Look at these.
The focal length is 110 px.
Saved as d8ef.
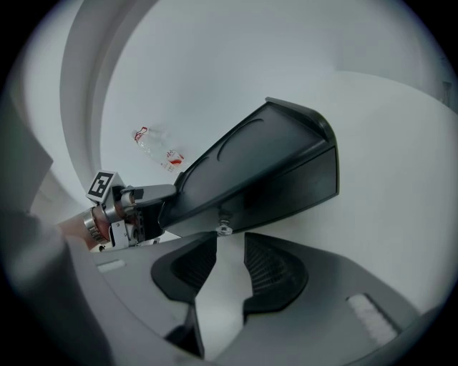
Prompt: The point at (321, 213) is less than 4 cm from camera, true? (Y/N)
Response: N

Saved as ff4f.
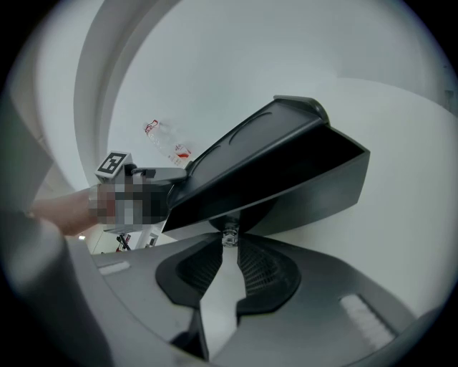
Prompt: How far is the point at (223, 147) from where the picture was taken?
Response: 17.7 cm

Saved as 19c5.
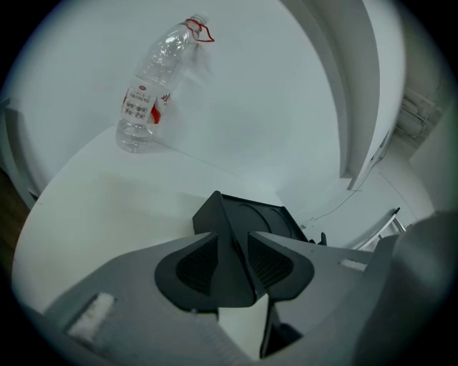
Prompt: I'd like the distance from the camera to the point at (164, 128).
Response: 24.7 cm

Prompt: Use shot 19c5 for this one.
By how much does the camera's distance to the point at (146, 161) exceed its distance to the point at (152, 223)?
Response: 6.5 cm

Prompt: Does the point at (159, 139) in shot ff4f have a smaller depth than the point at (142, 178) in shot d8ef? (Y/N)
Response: Y

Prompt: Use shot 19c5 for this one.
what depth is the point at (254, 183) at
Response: 52.4 cm

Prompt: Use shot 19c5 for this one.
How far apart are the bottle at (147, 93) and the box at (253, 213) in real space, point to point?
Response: 27.4 cm

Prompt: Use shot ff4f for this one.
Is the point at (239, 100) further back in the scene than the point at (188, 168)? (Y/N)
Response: Y

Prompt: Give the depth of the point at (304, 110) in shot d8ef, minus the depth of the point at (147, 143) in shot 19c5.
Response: -17.2 cm

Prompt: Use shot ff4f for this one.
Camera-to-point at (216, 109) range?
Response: 35.3 cm

